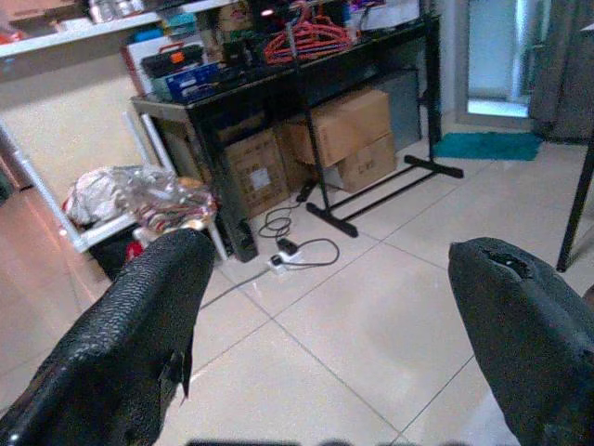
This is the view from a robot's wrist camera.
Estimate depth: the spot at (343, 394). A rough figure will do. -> That's 1.0 m.
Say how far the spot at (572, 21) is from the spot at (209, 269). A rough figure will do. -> It's about 2.0 m.
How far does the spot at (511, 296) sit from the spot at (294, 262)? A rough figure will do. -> About 1.4 m apart.
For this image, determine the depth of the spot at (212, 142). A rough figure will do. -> I'd estimate 1.3 m.
